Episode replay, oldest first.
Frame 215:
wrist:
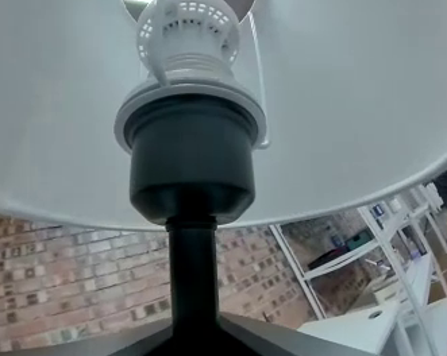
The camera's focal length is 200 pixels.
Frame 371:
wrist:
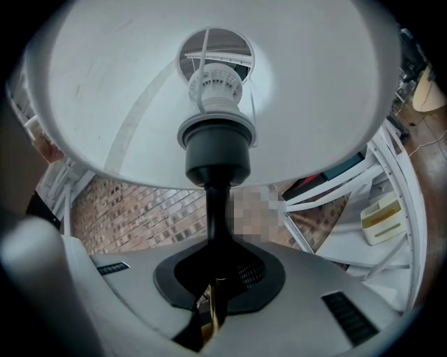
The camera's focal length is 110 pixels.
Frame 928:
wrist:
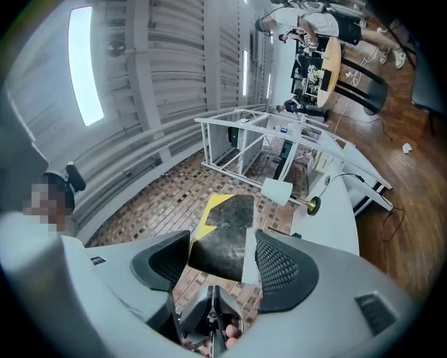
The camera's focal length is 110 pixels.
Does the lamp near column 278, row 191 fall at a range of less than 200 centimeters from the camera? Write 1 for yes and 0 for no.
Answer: 1
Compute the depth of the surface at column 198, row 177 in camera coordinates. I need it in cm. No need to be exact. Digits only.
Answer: 147
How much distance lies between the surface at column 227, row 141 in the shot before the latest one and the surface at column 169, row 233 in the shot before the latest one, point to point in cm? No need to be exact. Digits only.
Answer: 84
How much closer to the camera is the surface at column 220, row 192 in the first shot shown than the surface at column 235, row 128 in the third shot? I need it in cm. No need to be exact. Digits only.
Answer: 100
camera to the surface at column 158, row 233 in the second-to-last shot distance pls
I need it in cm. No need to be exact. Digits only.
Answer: 68
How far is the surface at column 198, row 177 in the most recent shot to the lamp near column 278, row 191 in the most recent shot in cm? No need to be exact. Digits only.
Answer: 109
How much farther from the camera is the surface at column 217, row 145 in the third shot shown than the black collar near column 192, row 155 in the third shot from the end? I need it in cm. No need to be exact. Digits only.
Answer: 143
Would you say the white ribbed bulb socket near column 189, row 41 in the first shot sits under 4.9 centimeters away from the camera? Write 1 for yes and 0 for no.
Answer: 0
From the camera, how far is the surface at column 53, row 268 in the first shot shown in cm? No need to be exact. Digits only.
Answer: 77
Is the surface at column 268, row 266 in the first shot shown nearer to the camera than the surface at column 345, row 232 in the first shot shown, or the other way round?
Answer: surface at column 268, row 266 in the first shot shown
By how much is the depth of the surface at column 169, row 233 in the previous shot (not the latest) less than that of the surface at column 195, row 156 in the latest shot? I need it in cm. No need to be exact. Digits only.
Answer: 119
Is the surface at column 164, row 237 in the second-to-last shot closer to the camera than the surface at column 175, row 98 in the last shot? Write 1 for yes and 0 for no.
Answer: 1
